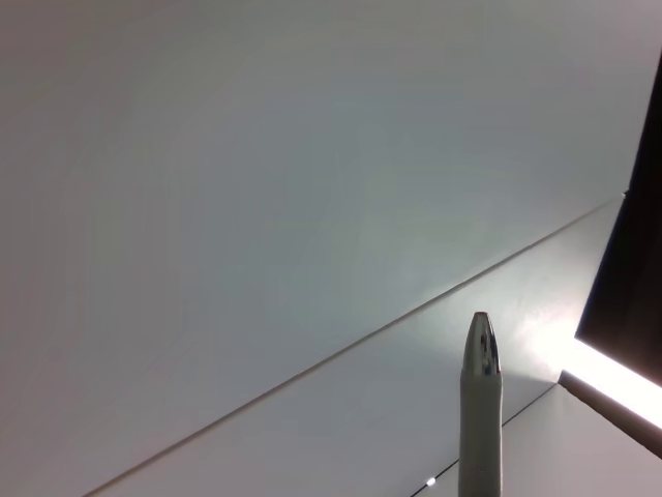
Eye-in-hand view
the point at (71,339) z-depth: 0.425 m.
distant one of the point at (510,145), the point at (275,223): The point at (510,145).
the point at (476,97) distance from the point at (337,328): 0.254 m.
